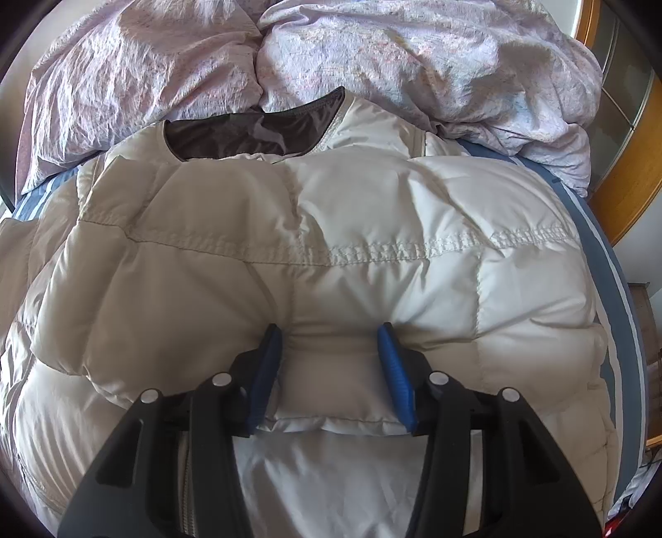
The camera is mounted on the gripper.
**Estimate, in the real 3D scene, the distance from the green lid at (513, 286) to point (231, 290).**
I can't see the green lid here.

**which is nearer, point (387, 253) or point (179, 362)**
point (179, 362)

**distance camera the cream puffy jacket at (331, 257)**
about 4.4 inches

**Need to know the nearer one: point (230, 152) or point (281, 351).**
point (281, 351)

